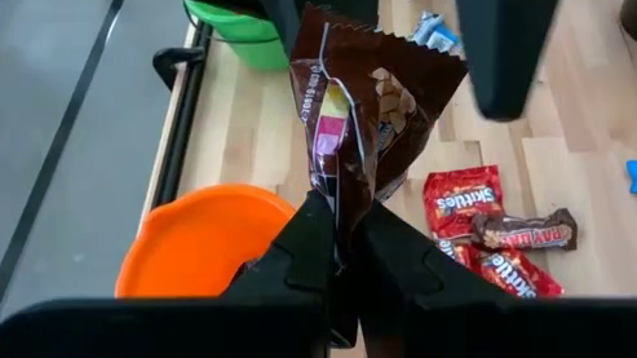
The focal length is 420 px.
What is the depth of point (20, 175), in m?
1.714
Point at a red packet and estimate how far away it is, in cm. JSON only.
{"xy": [461, 191], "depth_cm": 43.8}
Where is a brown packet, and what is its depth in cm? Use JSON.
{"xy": [375, 83], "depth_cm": 9.8}
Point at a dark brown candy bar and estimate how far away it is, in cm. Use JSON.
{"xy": [501, 231], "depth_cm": 40.0}
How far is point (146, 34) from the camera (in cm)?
197.1
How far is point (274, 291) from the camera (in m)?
0.059
